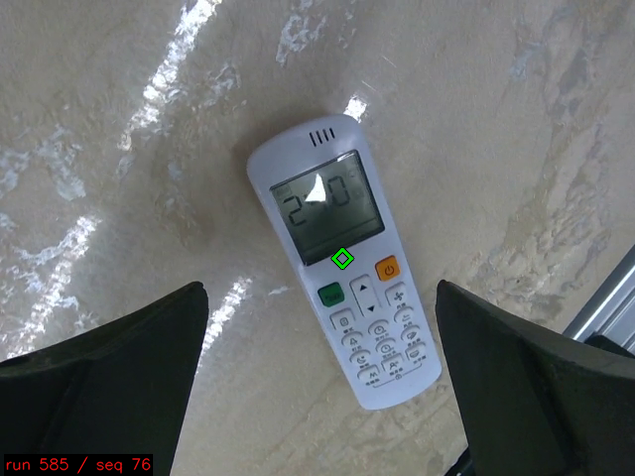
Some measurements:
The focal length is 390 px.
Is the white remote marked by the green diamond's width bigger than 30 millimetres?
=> yes
